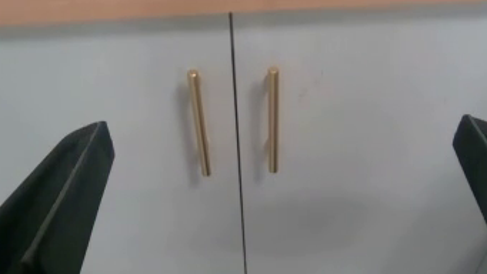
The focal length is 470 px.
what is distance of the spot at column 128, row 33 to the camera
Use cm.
45.5 cm.

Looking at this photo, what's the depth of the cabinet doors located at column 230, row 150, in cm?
57.5 cm.

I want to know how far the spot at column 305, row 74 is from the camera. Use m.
0.506 m.

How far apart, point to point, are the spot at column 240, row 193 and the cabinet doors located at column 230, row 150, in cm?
8.4 cm.

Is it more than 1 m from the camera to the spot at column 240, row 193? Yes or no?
No.

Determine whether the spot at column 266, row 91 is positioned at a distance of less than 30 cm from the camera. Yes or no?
No.

